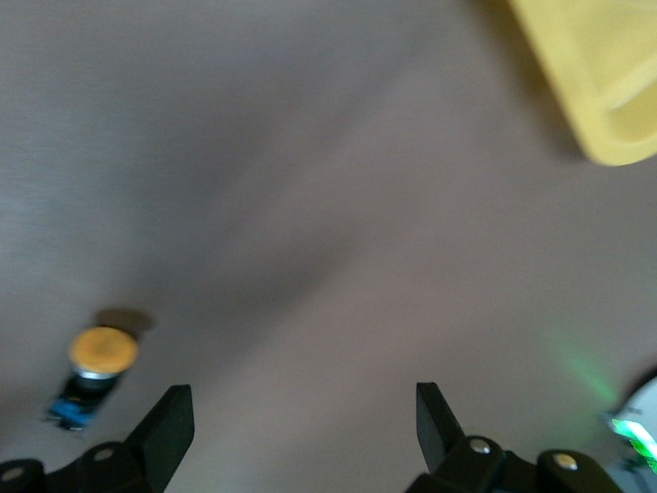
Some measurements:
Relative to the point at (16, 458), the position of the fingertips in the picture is higher.
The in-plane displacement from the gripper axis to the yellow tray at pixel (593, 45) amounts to 161 mm to the right and 167 mm up.
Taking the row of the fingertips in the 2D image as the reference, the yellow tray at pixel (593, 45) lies above it.
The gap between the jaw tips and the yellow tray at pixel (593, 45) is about 244 mm.
